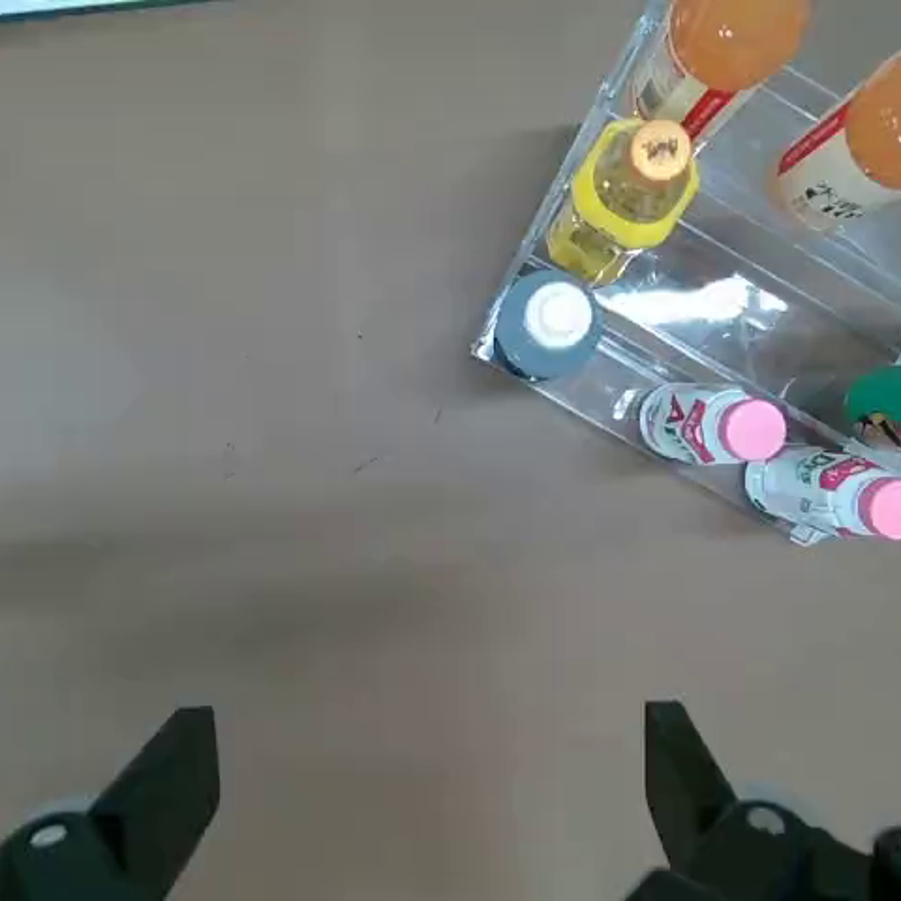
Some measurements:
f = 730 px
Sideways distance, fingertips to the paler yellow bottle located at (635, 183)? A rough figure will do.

Right: 8 cm

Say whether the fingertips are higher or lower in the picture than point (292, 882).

Higher

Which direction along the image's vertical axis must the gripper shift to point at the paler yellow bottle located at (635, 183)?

Up

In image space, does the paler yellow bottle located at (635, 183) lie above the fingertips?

Yes

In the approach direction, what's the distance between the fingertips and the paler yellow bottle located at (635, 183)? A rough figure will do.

Around 21 cm

